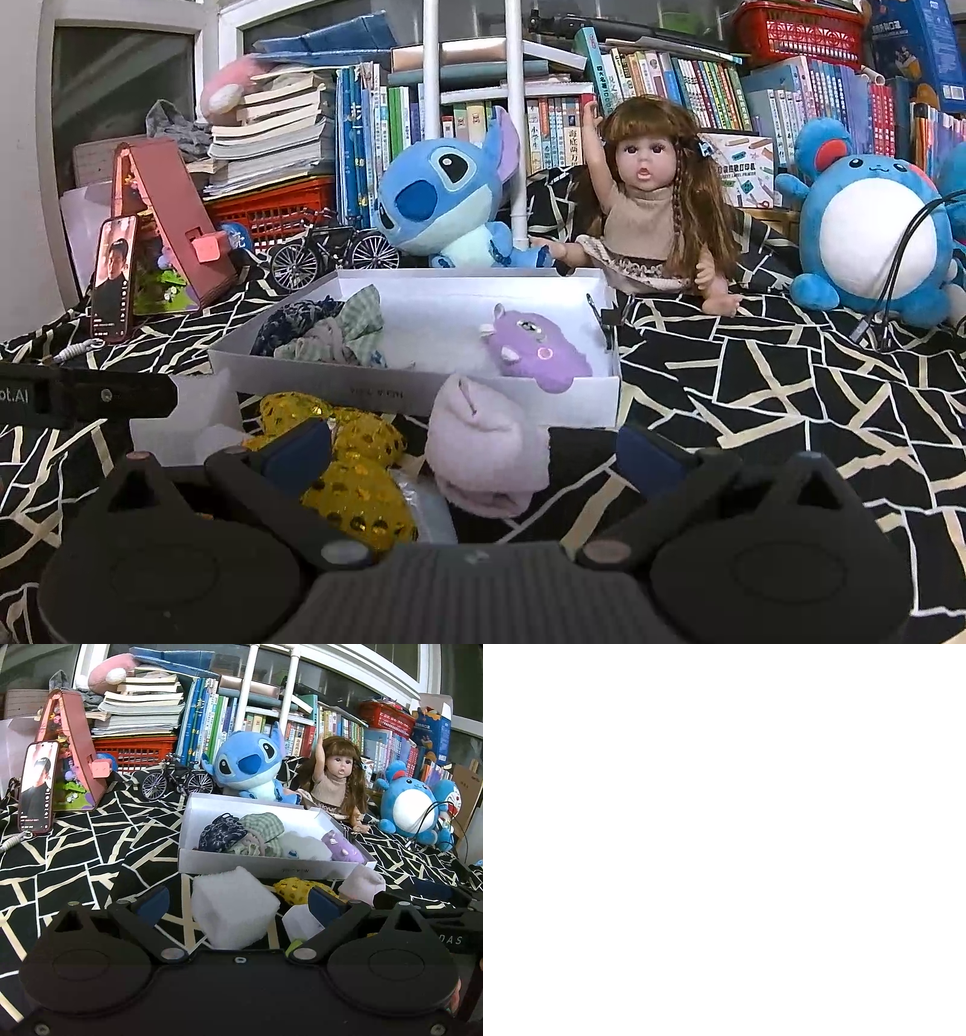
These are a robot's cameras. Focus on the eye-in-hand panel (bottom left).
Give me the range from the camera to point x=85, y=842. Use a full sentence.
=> Along the camera's viewing axis, point x=85, y=842 is 10.8 in out.
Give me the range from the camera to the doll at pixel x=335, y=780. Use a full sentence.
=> Along the camera's viewing axis, the doll at pixel x=335, y=780 is 20.6 in out.
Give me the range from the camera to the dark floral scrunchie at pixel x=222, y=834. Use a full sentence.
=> Along the camera's viewing axis, the dark floral scrunchie at pixel x=222, y=834 is 10.8 in out.
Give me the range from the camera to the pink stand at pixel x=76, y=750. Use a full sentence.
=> Along the camera's viewing axis, the pink stand at pixel x=76, y=750 is 12.1 in out.
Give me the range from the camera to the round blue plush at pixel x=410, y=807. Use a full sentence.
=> Along the camera's viewing axis, the round blue plush at pixel x=410, y=807 is 19.6 in out.
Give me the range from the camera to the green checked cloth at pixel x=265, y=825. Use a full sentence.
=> Along the camera's viewing axis, the green checked cloth at pixel x=265, y=825 is 12.2 in out.
